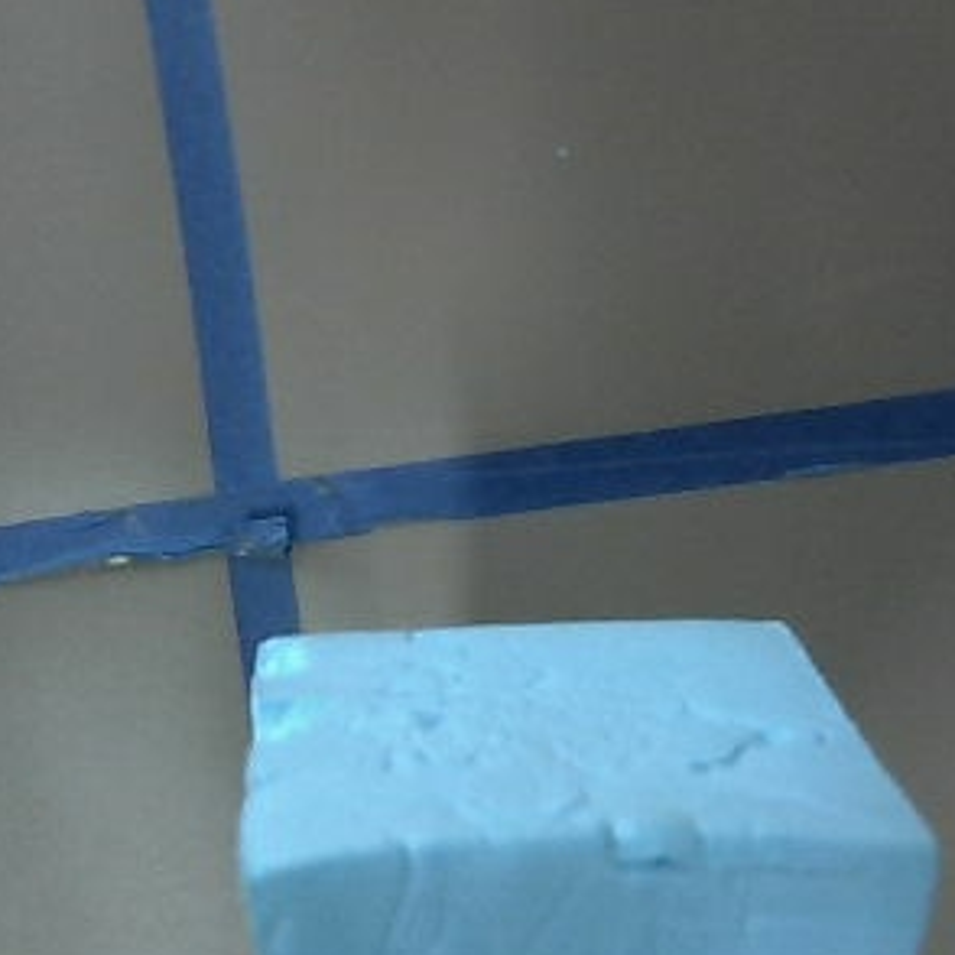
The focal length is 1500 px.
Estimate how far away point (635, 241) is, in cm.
22.7
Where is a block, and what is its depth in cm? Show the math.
Pixel: (589, 881)
Endpoints: (258, 953), (914, 953)
Size in pixels = 914 - 258 = 656 px
Real size ≈ 5.6 cm
Distance from the camera = focal length · real size / size in pixels = 1500 · 5.6 / 656 = 12.8 cm
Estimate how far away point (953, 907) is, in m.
0.235
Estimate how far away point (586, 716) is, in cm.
14.7
